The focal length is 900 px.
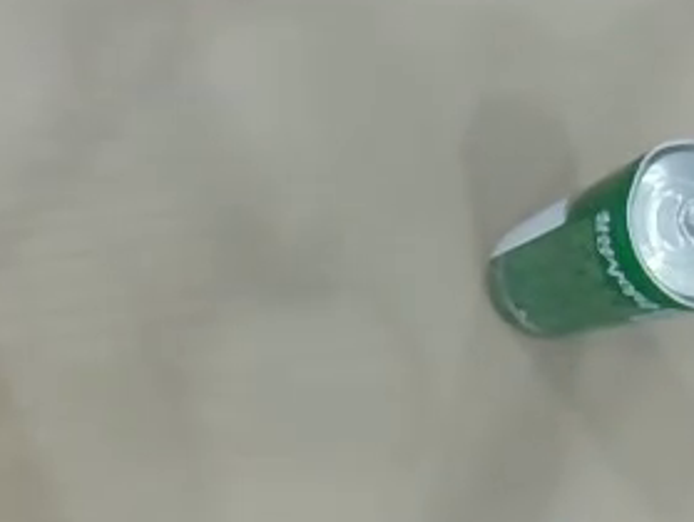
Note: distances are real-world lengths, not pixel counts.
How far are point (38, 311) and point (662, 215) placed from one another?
24.2 cm

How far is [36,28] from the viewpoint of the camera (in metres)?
0.378

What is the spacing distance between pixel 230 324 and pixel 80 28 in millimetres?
148

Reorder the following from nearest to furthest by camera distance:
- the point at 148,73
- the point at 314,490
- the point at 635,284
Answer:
the point at 635,284
the point at 314,490
the point at 148,73

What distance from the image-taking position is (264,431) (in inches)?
14.14

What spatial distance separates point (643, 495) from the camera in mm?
380

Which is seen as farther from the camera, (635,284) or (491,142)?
(491,142)

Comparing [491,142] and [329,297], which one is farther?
[491,142]

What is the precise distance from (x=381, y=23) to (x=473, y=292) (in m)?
0.128

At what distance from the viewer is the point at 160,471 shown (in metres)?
0.349

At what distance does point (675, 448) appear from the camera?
386 mm

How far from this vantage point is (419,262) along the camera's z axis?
1.259 feet

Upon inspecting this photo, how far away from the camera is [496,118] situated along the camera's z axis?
403 millimetres

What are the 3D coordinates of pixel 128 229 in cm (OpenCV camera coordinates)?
(-9.0, -1.4, 36.7)

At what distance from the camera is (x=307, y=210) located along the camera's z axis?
38.1 centimetres

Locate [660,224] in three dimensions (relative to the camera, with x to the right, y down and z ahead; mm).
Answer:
(94, -12, 260)

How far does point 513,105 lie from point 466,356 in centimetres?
11.8

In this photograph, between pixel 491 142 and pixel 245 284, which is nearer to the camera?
pixel 245 284

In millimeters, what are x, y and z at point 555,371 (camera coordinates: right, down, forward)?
(91, 47, 384)

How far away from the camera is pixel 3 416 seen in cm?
34.3

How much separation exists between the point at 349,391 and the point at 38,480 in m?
0.132

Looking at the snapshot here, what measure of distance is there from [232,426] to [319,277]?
0.234 feet

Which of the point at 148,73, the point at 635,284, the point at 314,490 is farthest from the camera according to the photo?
the point at 148,73
